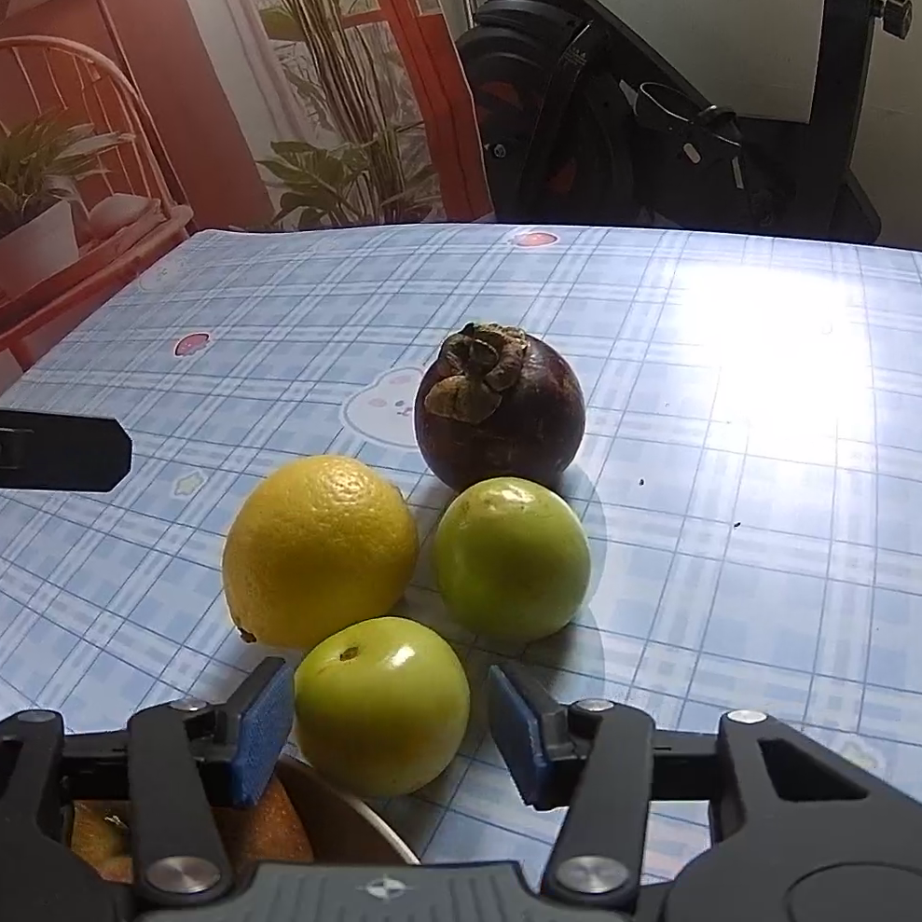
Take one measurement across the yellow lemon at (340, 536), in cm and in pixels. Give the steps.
Actual size ≈ 6.2 cm
Opposite edges: (224, 590), (408, 506)
Size in the image = sqrt((408 - 224)^2 + (590 - 506)^2) = 202 px
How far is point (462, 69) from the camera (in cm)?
97.0
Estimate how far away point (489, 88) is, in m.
1.048
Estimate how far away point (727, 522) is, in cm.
21.1
